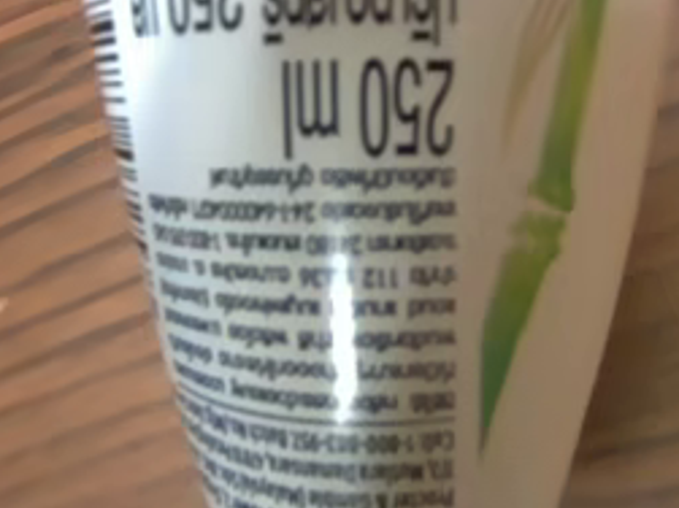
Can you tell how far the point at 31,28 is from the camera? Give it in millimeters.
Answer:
Its depth is about 195 millimeters.
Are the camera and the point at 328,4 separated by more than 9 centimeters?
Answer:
Nope.
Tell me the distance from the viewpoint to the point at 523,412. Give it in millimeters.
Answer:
Maybe 61 millimeters.
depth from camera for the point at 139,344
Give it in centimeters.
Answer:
Maybe 20.1 centimeters.
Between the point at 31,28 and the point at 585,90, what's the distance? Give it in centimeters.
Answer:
About 16.3 centimeters.
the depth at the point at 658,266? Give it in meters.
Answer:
The depth is 0.179 meters.
